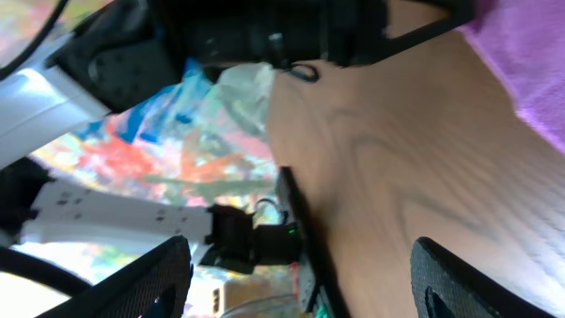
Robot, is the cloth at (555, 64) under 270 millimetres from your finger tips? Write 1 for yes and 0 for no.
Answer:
1
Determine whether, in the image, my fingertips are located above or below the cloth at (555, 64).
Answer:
below
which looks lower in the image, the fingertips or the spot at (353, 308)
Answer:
the spot at (353, 308)
